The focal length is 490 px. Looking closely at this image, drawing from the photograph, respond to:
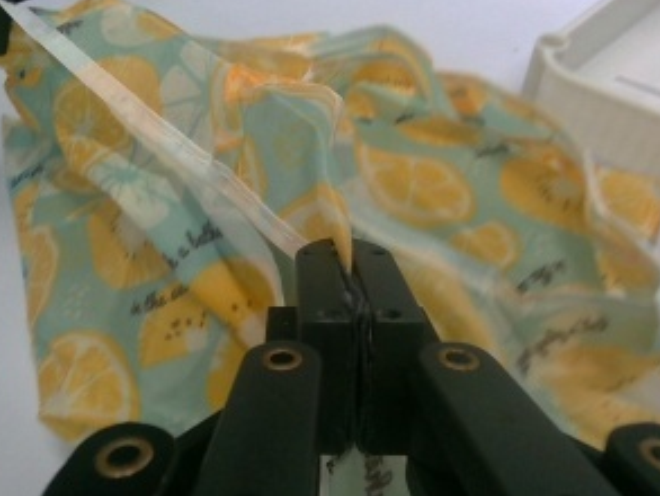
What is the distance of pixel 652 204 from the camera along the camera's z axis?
21.6 cm

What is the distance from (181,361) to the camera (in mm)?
175

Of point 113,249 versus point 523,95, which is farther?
point 523,95

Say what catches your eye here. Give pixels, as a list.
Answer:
- strip (161, 140)

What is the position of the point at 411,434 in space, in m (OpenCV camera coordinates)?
(0.012, 0.029, 0.076)

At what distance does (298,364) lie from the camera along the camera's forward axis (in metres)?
0.07

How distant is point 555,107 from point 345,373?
0.23 meters

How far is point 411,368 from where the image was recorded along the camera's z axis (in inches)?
2.91

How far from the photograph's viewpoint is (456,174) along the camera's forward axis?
0.21 metres

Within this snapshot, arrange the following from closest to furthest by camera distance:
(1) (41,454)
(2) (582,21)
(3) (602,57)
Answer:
(1) (41,454), (2) (582,21), (3) (602,57)

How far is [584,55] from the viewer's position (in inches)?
11.72

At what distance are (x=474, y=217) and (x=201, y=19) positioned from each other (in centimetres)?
28.7

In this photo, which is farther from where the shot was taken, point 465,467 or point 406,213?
point 406,213

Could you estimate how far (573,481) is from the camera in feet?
0.16

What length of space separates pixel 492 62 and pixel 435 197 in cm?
16.4

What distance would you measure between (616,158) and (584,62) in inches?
3.46

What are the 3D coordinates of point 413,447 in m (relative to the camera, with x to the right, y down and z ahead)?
(0.012, 0.030, 0.073)

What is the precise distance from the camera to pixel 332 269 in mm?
96
